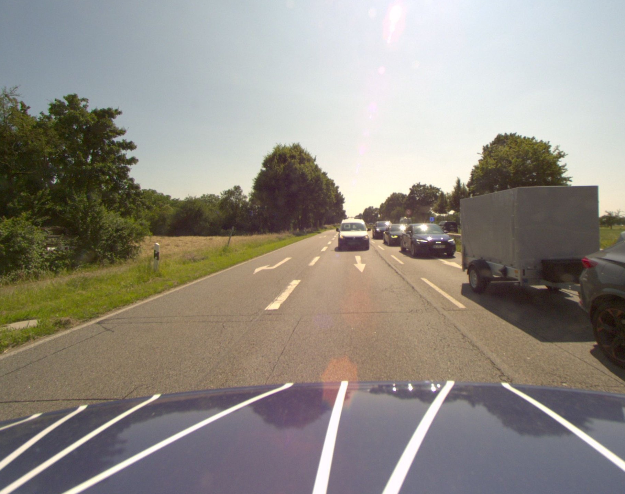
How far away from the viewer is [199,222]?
220ft

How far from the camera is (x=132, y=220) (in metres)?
23.4

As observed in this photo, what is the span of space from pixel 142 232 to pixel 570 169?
4015 cm

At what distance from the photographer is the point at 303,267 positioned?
39.6ft

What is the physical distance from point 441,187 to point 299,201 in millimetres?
46678

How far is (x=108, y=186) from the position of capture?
23746 millimetres

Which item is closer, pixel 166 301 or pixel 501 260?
pixel 501 260

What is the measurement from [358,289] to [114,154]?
69.5 feet

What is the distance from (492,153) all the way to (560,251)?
3650 cm

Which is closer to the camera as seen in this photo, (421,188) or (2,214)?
(2,214)

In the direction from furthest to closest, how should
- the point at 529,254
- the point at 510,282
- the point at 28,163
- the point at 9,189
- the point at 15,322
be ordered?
the point at 28,163 > the point at 9,189 > the point at 15,322 > the point at 510,282 > the point at 529,254

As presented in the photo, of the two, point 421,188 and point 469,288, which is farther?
point 421,188

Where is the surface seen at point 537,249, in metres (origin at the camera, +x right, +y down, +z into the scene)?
(3.75, 0.05, 4.82)

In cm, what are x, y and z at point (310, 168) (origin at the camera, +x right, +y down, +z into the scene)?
(3, -1087, 4319)

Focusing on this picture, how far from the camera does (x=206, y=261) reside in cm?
1539

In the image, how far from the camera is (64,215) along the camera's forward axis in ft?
64.2

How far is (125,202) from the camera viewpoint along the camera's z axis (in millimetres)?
22615

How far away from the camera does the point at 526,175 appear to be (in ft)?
102

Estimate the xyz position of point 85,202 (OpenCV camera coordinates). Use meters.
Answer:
(-12.04, -2.42, 18.14)

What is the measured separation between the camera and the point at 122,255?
818 inches

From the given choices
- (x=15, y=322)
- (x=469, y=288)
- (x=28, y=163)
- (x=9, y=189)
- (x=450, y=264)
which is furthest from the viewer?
(x=28, y=163)

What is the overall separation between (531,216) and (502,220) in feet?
1.75

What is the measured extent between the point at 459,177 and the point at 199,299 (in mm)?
59821
